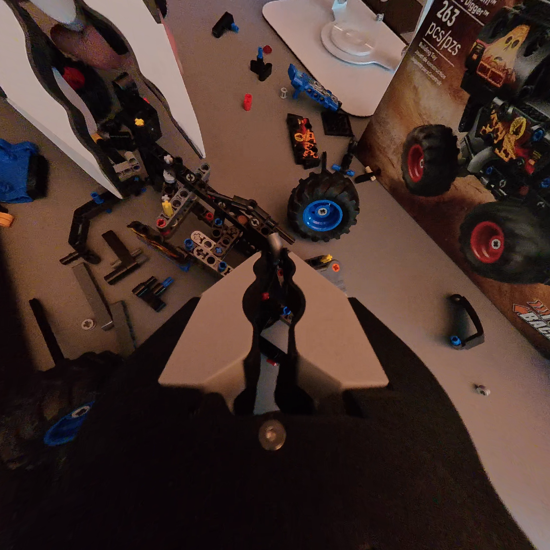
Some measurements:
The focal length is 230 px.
Q1. Which is nearer to the camera, would you say: the tabletop seen at (x=401, y=312) or pixel (x=22, y=41)? Answer in JSON.
A1. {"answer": "pixel (x=22, y=41)"}

Q2. Is distance camera to pixel (x=16, y=208) smaller than 40cm? Answer in JSON.
A2. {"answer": true}

Q3. what is distance between the tabletop seen at (x=401, y=312) and pixel (x=122, y=153)
[centimetres] Answer in JSON.
A3. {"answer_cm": 28.7}

Q4. What depth would a depth sensor at the camera report for pixel (x=538, y=93)? [centimetres] Answer in JSON.
A4. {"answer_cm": 12.8}

Q5. distance from camera to pixel (x=363, y=361)? [centimetres] Answer in JSON.
A5. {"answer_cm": 7.0}

